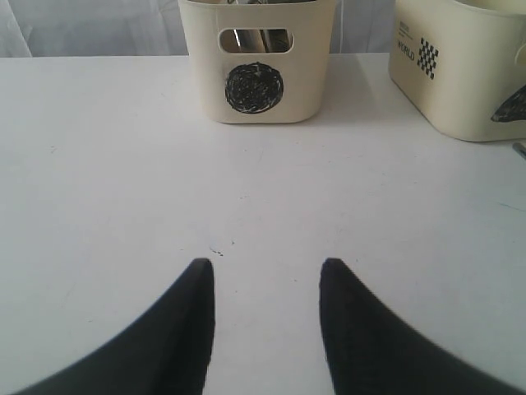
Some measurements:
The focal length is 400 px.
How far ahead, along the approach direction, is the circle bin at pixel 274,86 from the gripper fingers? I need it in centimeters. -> 36.5 centimeters
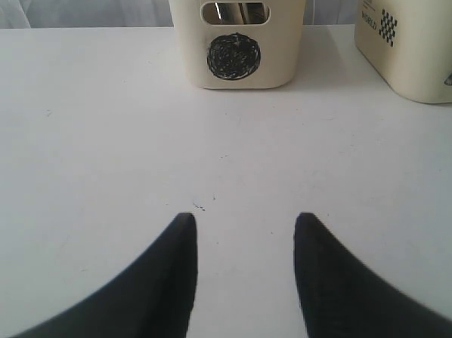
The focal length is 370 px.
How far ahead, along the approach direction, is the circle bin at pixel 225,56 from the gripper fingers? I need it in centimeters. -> 36.7 centimeters
